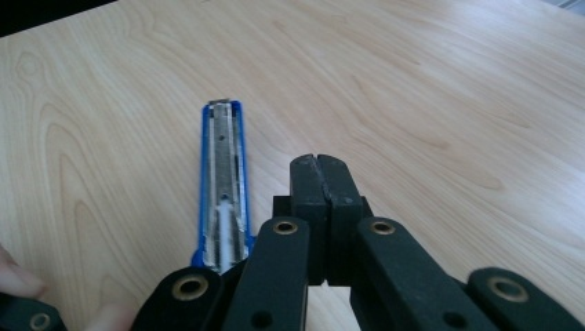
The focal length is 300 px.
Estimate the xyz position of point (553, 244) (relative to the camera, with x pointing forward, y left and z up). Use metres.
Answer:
(0.167, -0.147, -0.045)

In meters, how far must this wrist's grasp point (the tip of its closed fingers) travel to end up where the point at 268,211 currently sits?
0.080

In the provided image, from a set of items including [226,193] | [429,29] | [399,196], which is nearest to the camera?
[226,193]

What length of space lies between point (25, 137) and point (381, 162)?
27.0 centimetres

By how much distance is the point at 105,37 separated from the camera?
0.310 meters

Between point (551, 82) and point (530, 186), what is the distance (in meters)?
0.118

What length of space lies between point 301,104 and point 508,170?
0.498ft

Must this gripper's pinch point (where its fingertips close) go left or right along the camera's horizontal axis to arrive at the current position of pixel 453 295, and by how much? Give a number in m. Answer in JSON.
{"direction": "right", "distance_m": 0.019}

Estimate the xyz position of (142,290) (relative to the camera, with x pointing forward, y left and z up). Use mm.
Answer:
(161, 81, -68)

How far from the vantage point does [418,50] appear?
0.277 metres

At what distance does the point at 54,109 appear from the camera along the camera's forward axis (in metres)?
0.248

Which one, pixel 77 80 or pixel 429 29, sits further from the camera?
pixel 429 29

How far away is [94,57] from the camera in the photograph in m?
0.290

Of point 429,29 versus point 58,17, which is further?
point 58,17

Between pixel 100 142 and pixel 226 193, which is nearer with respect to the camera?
pixel 226 193

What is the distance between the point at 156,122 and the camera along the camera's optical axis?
9.25 inches

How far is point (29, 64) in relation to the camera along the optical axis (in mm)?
287

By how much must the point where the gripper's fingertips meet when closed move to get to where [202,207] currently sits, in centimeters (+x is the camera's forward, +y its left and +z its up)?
(4.0, 5.4, -1.5)

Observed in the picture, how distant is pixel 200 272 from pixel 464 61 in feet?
0.954

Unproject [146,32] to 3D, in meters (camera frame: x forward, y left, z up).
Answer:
(0.313, 0.152, 0.139)

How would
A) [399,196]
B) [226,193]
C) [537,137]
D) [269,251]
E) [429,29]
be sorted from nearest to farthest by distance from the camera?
[269,251]
[226,193]
[399,196]
[537,137]
[429,29]

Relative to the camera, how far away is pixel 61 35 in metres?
0.316

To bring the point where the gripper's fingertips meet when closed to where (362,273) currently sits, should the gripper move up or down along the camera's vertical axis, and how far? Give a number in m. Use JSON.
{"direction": "down", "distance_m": 0.019}

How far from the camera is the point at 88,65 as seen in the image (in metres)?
0.282

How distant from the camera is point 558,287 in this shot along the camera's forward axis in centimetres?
15.4

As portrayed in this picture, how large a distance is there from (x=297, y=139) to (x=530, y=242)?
0.503ft

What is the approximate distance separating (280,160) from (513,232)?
0.482 feet
